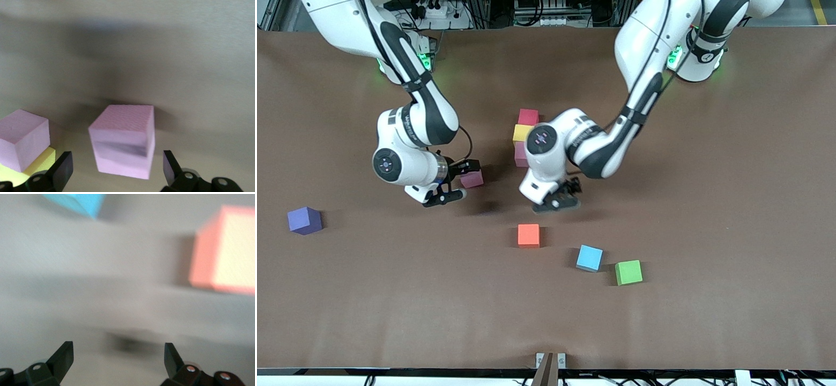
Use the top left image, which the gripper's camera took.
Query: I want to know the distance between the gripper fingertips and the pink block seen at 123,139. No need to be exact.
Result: 0.02 m
